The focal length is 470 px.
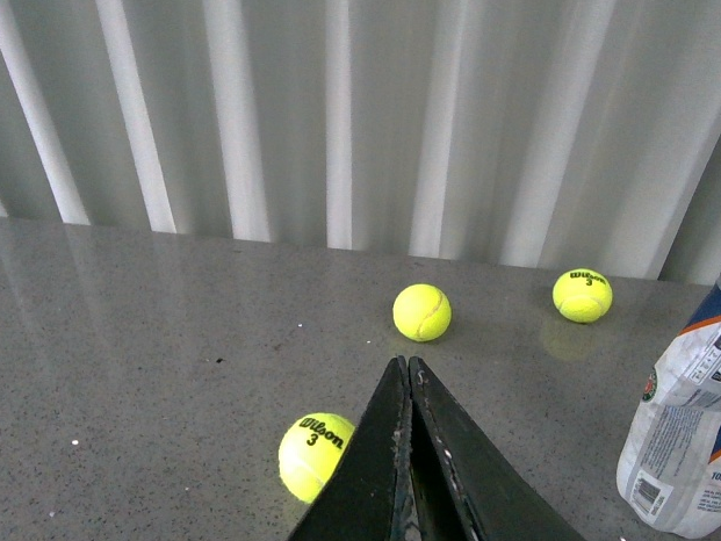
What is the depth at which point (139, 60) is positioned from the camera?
625 mm

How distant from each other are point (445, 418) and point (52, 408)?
49.1 cm

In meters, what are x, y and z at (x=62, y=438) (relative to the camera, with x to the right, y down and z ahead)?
(-0.269, 0.152, 0.410)

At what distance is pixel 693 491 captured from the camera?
330mm

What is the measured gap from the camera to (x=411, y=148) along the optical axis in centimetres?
65.4

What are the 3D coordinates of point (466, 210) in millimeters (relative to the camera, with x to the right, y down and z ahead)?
(157, -88, 690)

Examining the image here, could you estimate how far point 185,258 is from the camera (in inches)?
27.72

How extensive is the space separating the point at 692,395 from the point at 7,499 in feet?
1.674

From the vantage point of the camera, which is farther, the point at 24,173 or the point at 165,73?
the point at 24,173

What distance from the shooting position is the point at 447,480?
0.217 feet

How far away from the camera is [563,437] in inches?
17.05

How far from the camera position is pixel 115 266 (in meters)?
0.675

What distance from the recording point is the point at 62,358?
0.502 meters

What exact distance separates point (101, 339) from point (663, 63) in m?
0.748

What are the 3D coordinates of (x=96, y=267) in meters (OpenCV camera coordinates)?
(-0.385, -0.004, 0.670)

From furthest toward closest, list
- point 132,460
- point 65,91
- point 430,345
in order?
1. point 65,91
2. point 430,345
3. point 132,460

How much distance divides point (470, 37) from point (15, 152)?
2.430ft

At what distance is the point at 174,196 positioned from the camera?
29.12 inches

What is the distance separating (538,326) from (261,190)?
441 mm

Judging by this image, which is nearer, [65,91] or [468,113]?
[468,113]

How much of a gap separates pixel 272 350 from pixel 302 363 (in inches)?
1.67

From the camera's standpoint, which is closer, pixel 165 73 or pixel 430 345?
pixel 430 345

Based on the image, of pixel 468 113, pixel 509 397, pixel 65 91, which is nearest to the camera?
pixel 509 397
